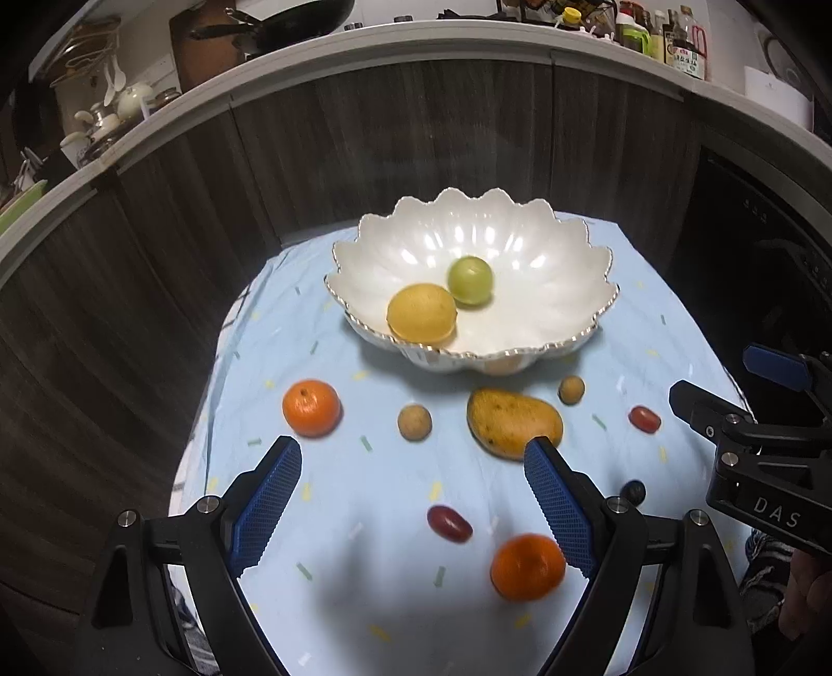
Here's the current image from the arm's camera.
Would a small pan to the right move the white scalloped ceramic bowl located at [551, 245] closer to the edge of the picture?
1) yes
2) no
2
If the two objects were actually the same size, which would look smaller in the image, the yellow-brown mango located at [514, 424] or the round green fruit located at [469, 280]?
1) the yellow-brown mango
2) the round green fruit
2
